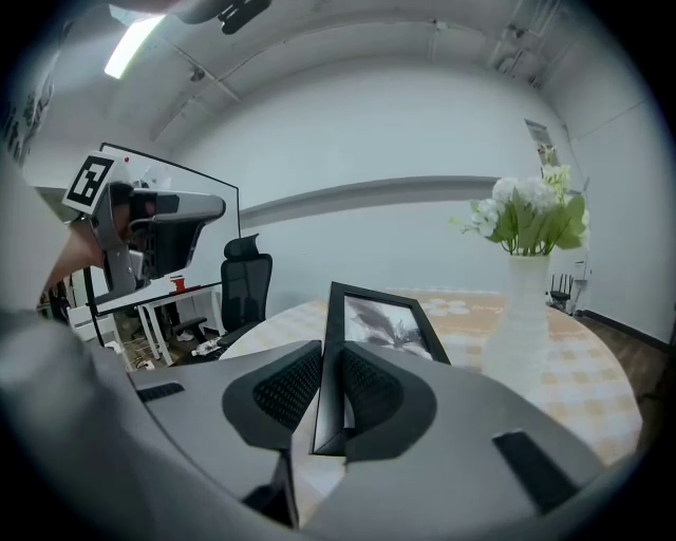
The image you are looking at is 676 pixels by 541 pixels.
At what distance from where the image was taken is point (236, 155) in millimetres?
1340

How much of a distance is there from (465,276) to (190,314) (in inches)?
126.75

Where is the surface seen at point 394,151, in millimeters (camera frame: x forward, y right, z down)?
(1017, 445, -882)

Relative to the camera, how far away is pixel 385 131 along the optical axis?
1008 mm

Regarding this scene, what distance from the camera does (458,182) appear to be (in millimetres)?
1032

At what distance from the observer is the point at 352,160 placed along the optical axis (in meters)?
1.097

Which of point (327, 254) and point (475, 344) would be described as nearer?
point (475, 344)

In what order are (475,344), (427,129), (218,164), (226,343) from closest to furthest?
(475,344), (226,343), (427,129), (218,164)

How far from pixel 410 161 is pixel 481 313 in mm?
1130

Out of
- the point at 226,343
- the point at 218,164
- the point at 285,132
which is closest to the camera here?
the point at 226,343

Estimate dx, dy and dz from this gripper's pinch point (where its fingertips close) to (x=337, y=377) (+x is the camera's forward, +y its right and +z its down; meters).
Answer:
(-0.007, 0.008, 0.025)

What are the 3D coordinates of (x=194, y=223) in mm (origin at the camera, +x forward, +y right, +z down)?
(129, -145, -45)

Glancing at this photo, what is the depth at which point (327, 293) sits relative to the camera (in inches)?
56.06

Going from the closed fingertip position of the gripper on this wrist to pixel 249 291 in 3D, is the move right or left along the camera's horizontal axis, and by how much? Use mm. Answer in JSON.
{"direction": "left", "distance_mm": 574}

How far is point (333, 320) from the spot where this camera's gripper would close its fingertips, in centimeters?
2.6

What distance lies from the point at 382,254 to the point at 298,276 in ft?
2.590

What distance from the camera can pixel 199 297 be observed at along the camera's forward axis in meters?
1.794

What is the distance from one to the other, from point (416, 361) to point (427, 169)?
1.354 m

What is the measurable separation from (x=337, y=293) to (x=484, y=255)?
155.6 cm

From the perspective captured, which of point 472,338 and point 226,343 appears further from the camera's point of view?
point 226,343

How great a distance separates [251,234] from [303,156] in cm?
92.3

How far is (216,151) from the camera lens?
140.5 cm

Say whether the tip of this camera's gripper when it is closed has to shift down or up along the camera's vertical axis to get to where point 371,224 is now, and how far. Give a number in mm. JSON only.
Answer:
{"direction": "up", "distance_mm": 404}

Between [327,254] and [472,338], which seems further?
[327,254]

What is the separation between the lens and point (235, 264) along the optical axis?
1056 millimetres

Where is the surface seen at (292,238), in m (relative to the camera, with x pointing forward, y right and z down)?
(1.443, -0.411, -0.271)

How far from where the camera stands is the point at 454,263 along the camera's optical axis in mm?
1136
